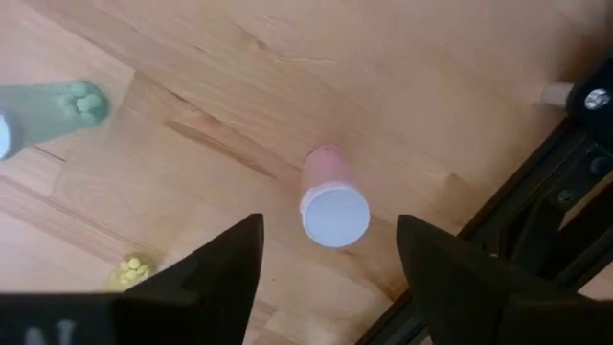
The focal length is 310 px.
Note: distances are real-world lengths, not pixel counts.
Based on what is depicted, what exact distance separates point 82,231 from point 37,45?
0.350 ft

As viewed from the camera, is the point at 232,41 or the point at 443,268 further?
the point at 232,41

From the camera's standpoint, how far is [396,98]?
0.17m

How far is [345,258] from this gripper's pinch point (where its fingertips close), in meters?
0.10

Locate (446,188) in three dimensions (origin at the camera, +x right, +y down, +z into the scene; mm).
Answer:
(85, 9, 186)

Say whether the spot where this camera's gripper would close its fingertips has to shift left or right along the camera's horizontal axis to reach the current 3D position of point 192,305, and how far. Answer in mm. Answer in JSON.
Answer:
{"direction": "left", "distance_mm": 30}

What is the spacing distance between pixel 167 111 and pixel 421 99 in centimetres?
13.8

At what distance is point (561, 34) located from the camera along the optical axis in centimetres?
15.7

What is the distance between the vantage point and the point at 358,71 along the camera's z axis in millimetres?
162

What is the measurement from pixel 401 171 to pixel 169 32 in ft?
0.47

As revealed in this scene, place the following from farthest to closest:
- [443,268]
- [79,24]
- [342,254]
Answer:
[342,254]
[79,24]
[443,268]

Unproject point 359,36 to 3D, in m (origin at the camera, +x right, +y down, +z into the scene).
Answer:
(0.028, -0.068, 0.156)

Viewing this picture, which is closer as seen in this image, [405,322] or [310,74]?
[310,74]

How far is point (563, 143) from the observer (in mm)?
164

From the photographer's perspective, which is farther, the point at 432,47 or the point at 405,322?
the point at 405,322

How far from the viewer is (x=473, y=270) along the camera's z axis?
0.07m

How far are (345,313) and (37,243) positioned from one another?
20.6cm

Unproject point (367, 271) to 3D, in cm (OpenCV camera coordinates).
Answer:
(4.2, 6.6, 20.6)

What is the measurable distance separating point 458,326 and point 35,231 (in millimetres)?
234

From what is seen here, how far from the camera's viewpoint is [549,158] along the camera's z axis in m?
0.17

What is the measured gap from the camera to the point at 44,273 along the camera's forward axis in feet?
0.66

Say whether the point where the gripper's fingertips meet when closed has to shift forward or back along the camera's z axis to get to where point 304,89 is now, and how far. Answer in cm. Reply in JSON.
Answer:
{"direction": "forward", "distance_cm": 5.5}

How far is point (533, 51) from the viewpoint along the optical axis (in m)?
0.16

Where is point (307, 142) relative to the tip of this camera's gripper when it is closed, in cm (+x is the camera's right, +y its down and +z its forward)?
(-0.9, -3.6, 6.5)

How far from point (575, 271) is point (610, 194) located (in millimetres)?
49

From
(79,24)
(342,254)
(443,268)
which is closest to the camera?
(443,268)

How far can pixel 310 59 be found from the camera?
0.522ft
